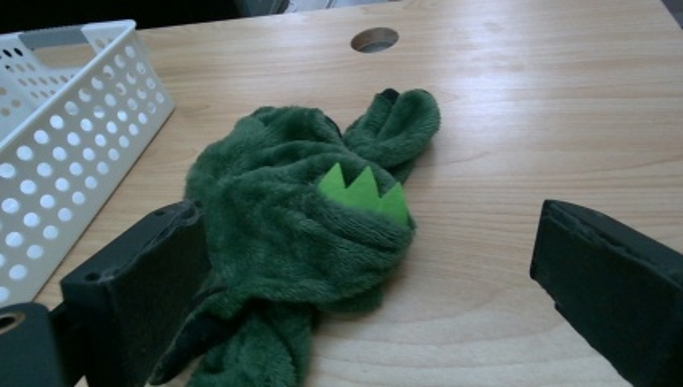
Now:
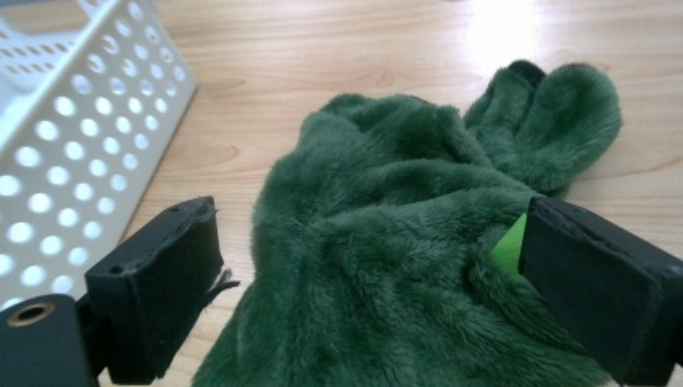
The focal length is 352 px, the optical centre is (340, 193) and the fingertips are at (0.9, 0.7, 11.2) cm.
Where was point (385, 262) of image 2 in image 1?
[257, 194]
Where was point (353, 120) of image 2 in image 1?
[261, 119]
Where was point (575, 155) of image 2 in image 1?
[402, 143]
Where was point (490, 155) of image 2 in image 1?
[354, 145]
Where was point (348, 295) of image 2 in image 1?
[233, 215]
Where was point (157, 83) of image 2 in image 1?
[141, 102]
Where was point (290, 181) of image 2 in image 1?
[213, 154]
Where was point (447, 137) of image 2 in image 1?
[311, 126]
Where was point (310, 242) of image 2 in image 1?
[218, 189]
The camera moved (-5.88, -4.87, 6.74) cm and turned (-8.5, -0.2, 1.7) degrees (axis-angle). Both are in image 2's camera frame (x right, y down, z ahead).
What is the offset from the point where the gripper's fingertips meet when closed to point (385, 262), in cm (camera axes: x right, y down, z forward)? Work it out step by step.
Same point in image 1: (257, 194)
Lens distortion: small
With the camera's turn undone = (257, 194) rotated by (8.5, 0.2, -1.7) degrees = (257, 144)
Disparity in x = 257 - 385 = -128 px
Pixels from centre = 257 - 340 = -83 px
Depth = (focal length · move right - pixels from centre · move ahead) / disparity = (352 · (-5.88) - (-83) · 6.74) / (-128) = (-2069.76 - (-559.42)) / (-128) = -1510.34 / (-128) = 11.8 cm
Right of the camera = (x - centre x) · depth / focal length = (385 - 340) · 11.8 / 352 = 1.5 cm
Down from the camera = (y - centre y) · depth / focal length = (262 - 193) · 11.8 / 352 = 2.3 cm
From the fingertips = (right, down, depth) - fingertips = (1.5, 2.3, 11.8) - (0.9, 0.7, 11.2) = (0.6, 1.6, 0.6) cm
Is that point where the fingertips would close? maybe
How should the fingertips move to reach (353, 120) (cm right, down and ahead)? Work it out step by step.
Same point in image 1: (261, 119)
Lens distortion: small
With the camera's turn undone = (261, 119) rotated by (8.5, 0.2, -1.7) degrees = (256, 65)
Disparity in x = 256 - 353 = -97 px
Pixels from centre = 256 - 340 = -84 px
Depth = (focal length · move right - pixels from centre · move ahead) / disparity = (352 · (-5.88) - (-84) · 6.74) / (-97) = (-2069.76 - (-566.16)) / (-97) = -1503.6 / (-97) = 15.5 cm
Right of the camera = (x - centre x) · depth / focal length = (353 - 340) · 15.5 / 352 = 0.6 cm
Down from the camera = (y - centre y) · depth / focal length = (120 - 193) · 15.5 / 352 = -3.2 cm
From the fingertips = (right, down, depth) - fingertips = (0.6, -3.2, 15.5) - (0.9, 0.7, 11.2) = (-0.3, -3.9, 4.3) cm
Is that point where the fingertips would close? no
